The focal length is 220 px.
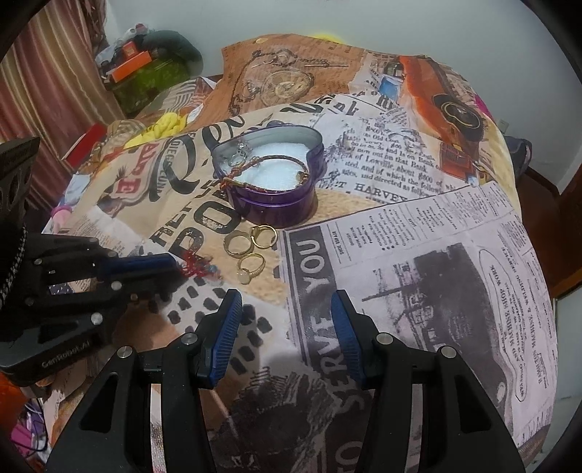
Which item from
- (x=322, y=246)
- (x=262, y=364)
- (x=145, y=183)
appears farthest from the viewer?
(x=145, y=183)

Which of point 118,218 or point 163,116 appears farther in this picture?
point 163,116

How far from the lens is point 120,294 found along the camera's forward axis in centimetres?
10.0

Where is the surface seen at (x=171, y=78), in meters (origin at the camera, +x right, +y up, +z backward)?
(-0.796, 1.157, -1.144)

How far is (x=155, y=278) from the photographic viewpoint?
0.420 ft

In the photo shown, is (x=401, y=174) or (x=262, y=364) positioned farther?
(x=401, y=174)

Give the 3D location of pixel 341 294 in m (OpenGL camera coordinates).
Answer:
(0.029, -0.027, -0.108)

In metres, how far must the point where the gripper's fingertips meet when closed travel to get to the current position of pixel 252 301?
0.02

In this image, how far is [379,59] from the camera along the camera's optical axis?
47.2 centimetres

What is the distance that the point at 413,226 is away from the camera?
15.4 cm

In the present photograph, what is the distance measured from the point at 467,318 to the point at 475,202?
0.408 ft

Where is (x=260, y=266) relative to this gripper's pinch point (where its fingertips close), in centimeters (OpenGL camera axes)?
(-1.7, 1.8, -2.4)

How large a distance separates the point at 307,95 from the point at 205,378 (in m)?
0.48

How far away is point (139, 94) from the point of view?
3.449ft

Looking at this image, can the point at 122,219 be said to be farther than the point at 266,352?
Yes

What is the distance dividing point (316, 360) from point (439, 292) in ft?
0.30

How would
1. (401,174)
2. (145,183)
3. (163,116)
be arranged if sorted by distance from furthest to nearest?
1. (163,116)
2. (145,183)
3. (401,174)

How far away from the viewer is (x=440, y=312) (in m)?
0.11

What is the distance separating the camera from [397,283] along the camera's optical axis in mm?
130

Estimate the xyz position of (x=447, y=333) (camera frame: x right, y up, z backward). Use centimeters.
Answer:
(10.4, -5.9, -10.5)

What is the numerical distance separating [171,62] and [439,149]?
1728 millimetres

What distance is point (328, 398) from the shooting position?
0.09 meters

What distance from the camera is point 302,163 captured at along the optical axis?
183 millimetres

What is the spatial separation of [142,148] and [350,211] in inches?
12.32

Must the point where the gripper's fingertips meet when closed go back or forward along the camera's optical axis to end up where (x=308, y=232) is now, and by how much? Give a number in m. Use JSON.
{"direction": "forward", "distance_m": 0.038}

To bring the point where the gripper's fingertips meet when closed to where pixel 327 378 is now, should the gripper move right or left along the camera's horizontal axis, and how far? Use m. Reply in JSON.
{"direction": "right", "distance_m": 0.022}

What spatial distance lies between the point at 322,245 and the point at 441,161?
6.69 inches
